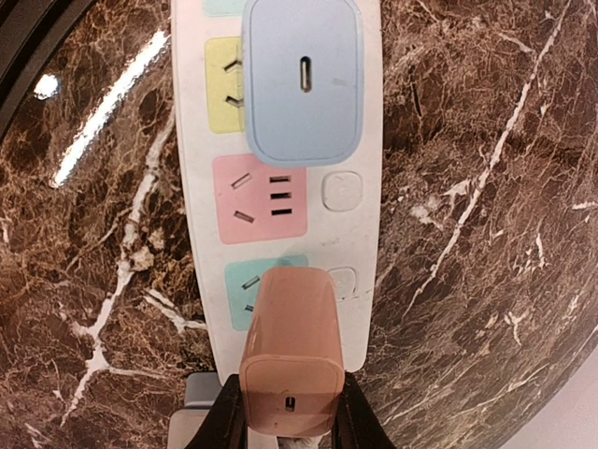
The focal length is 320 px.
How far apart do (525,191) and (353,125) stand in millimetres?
186

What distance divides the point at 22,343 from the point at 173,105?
17.8 cm

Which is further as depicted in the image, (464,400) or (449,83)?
(464,400)

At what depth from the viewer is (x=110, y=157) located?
4.98 inches

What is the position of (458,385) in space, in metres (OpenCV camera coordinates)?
(0.156, 0.149, 0.244)

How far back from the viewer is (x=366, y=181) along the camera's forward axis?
122mm

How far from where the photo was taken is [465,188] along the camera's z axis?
169mm

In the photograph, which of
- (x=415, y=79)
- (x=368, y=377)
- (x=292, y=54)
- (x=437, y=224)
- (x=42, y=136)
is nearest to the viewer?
(x=292, y=54)

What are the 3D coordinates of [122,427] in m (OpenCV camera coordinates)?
(-0.126, 0.152, 0.185)

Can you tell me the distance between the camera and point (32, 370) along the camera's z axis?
0.154m

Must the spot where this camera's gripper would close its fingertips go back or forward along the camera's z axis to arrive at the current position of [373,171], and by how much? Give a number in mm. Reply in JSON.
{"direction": "forward", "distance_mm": 28}

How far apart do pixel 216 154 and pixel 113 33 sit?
0.078 m

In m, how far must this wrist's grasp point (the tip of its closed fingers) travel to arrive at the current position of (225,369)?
0.061

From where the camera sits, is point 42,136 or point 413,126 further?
point 413,126

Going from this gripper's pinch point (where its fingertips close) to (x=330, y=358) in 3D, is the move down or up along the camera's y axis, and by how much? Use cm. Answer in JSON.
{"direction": "up", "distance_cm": 1.9}

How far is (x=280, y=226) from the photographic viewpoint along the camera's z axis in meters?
0.122

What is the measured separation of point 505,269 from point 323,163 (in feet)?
0.676

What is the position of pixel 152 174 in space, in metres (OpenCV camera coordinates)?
(-0.062, -0.023, 0.133)

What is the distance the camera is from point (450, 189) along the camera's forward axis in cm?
16.8

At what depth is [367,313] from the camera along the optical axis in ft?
0.480

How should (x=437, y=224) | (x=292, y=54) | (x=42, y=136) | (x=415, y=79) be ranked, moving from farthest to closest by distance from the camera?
1. (x=437, y=224)
2. (x=415, y=79)
3. (x=42, y=136)
4. (x=292, y=54)

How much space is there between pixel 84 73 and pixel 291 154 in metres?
0.112

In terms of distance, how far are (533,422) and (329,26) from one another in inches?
25.09

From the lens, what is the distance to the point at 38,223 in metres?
0.127

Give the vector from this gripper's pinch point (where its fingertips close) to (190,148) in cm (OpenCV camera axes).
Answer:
(-3.5, -7.9, 1.2)

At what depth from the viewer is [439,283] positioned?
0.624ft

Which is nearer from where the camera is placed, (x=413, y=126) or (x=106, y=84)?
(x=106, y=84)
